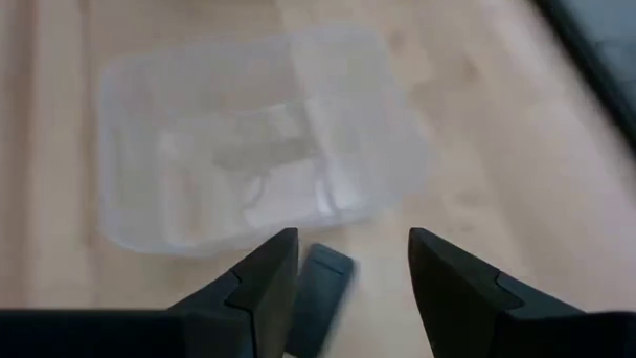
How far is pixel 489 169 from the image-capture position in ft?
1.023

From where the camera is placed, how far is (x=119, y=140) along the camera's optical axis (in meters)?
0.293

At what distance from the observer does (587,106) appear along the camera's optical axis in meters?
0.349

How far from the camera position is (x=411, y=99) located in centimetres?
33.5

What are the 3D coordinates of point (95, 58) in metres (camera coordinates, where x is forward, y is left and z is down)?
(0.324, 0.211, -0.115)

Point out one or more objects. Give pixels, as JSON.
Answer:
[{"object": "black box", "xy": [319, 299]}]

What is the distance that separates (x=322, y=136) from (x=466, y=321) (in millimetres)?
251

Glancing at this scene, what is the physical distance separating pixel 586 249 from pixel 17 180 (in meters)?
0.476

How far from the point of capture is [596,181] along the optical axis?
0.316 m

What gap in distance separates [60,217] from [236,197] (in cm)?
13.6

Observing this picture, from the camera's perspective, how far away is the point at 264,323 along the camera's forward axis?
0.064 meters

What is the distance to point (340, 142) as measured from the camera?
310mm

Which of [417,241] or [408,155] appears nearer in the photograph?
[417,241]

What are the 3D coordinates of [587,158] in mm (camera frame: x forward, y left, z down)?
(325, -260, -20)

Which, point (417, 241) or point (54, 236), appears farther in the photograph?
point (54, 236)

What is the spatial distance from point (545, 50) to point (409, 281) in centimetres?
30.7

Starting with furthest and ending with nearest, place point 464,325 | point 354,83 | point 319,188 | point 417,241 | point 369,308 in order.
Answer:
point 354,83, point 319,188, point 369,308, point 417,241, point 464,325

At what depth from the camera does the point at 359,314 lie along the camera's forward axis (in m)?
0.254
